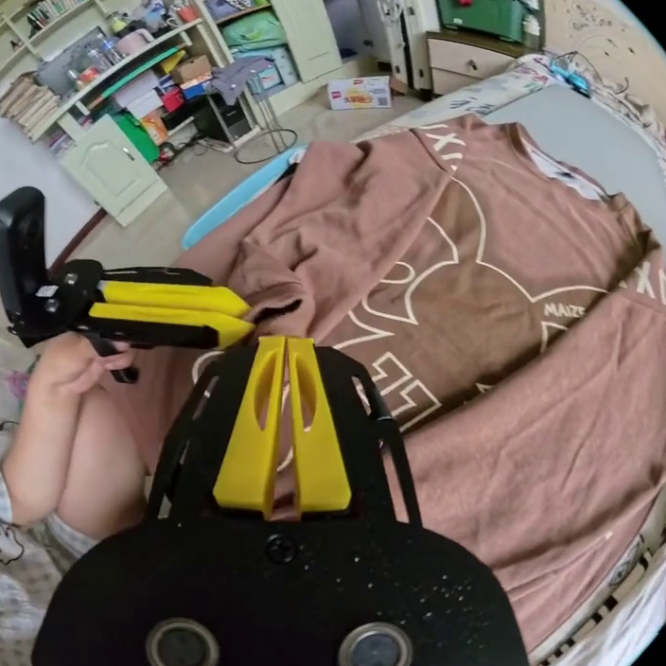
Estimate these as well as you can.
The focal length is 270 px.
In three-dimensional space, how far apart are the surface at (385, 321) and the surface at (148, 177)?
I get 2.195 m.
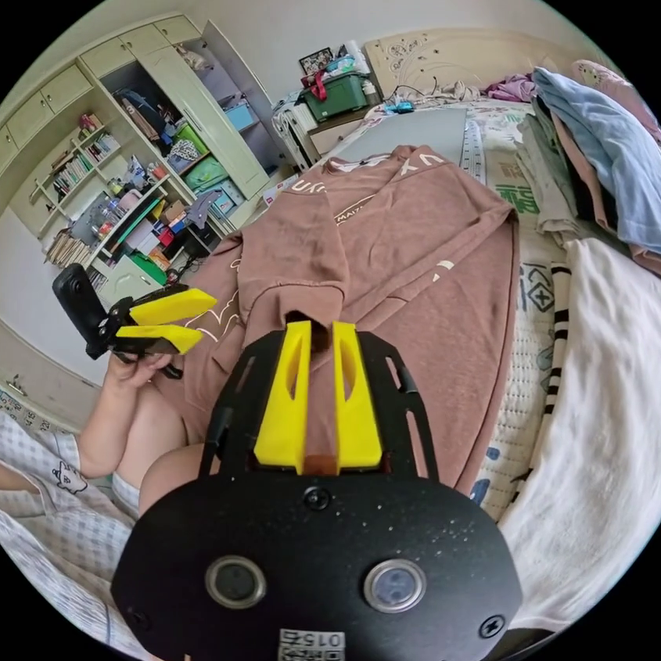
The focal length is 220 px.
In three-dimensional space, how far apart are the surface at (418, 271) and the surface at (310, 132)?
I get 2.258 m.
